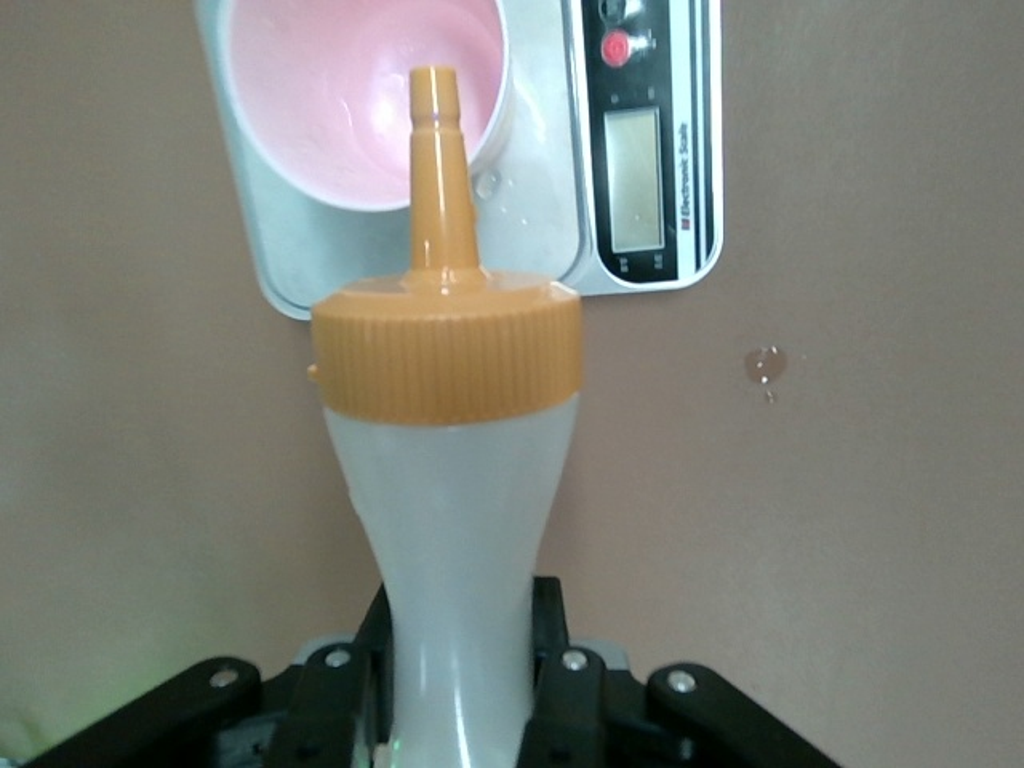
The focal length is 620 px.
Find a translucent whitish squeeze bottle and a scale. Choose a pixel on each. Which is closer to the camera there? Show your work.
Translucent whitish squeeze bottle: at (450, 367), depth ≈ 10.1 cm
Scale: at (599, 199), depth ≈ 25.5 cm
Depths: 10.1 < 25.5
Answer: translucent whitish squeeze bottle
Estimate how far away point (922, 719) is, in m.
0.330
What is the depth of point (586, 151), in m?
0.249
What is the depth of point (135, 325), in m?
0.330
